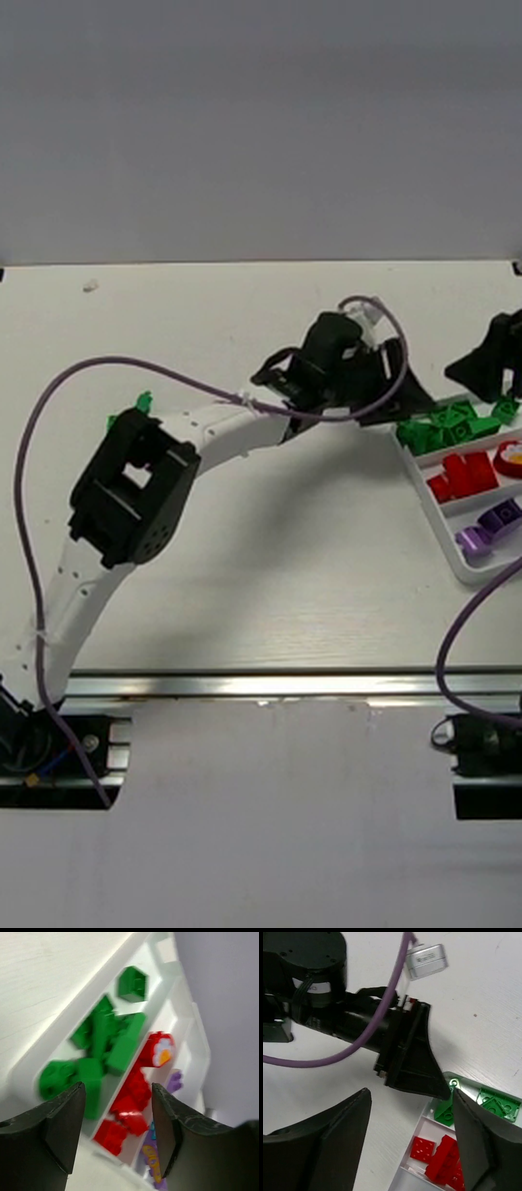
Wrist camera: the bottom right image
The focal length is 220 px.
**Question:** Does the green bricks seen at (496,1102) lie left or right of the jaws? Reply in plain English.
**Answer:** The lateral correction needed for the green bricks seen at (496,1102) is to the right.

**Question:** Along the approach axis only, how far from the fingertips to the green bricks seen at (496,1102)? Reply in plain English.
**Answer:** To be level with the green bricks seen at (496,1102), the gripper must still advance 9.0 cm.

